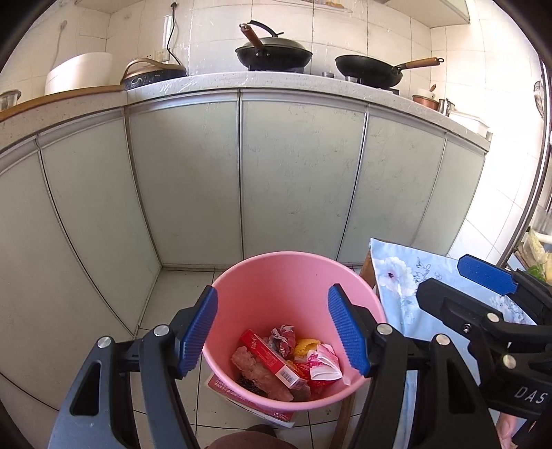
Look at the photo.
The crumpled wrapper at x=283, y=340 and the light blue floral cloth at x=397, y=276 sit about 230mm from each other.
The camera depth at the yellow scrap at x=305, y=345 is 358mm.
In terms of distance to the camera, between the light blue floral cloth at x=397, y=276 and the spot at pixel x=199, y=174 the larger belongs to the spot at pixel x=199, y=174.
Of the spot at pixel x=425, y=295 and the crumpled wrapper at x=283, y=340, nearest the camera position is the spot at pixel x=425, y=295.
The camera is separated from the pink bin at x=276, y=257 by 320mm.
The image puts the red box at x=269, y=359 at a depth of 303mm.
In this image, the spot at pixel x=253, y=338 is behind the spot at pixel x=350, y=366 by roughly 78mm.
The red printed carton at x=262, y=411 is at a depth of 314mm.
